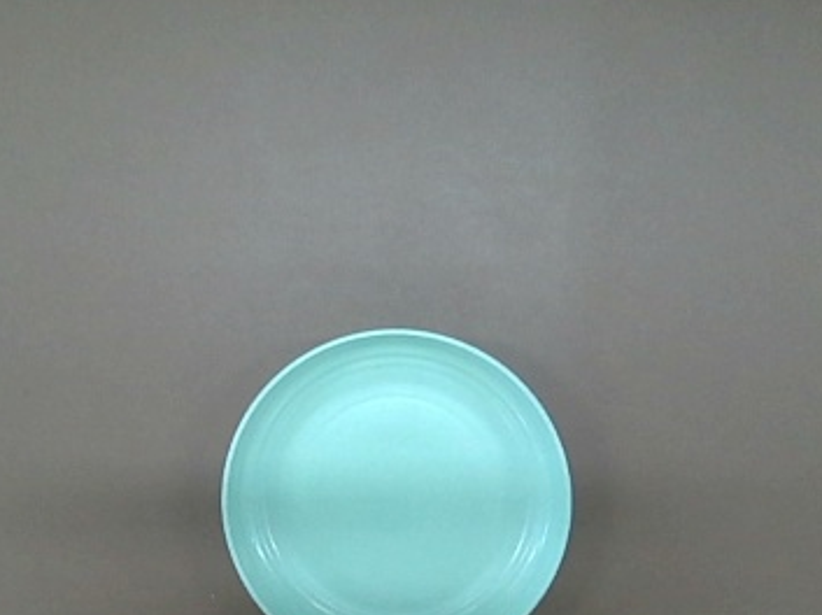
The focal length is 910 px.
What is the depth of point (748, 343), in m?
0.516
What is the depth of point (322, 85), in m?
0.509
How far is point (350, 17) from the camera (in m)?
0.505
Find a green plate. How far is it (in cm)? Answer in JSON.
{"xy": [394, 478], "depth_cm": 52.9}
